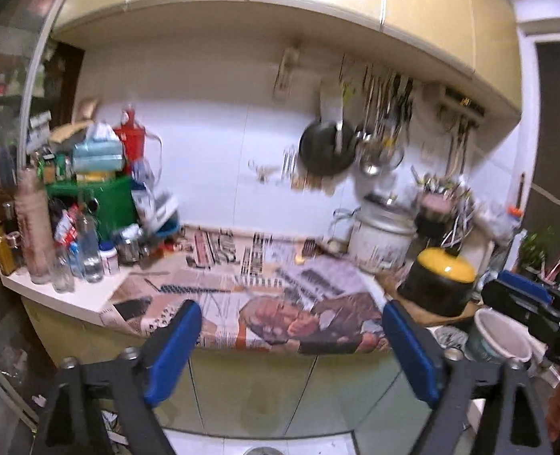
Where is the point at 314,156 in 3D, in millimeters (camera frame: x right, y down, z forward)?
(123, -256, 853)

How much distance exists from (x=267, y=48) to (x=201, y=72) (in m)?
0.260

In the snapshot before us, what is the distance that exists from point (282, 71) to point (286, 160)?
0.344m

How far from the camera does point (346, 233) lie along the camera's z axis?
1.045 meters

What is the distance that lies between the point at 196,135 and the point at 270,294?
63.2 cm

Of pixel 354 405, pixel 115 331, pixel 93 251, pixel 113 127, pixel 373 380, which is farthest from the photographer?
pixel 113 127

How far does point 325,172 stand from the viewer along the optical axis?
90.2 cm

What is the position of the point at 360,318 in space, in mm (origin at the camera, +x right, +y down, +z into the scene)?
(216, 245, 606)

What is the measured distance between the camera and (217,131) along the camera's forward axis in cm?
85.5

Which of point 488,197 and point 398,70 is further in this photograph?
point 398,70

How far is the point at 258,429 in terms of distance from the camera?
0.716 metres

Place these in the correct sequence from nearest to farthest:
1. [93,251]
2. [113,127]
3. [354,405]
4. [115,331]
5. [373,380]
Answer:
[115,331] < [93,251] < [373,380] < [354,405] < [113,127]

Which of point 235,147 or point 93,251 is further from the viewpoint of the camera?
point 235,147

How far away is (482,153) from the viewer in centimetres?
87.5

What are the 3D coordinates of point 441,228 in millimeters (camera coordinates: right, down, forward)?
(678, -1, 880)

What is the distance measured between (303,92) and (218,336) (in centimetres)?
84.1

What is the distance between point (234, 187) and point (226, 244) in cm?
22.0

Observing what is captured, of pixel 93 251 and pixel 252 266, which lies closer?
pixel 93 251

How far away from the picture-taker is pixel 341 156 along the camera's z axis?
0.861 m

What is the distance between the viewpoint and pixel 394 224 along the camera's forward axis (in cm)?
77.5

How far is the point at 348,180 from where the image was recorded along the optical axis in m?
0.964

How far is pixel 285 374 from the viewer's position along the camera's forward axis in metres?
0.571

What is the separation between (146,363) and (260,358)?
1.797ft
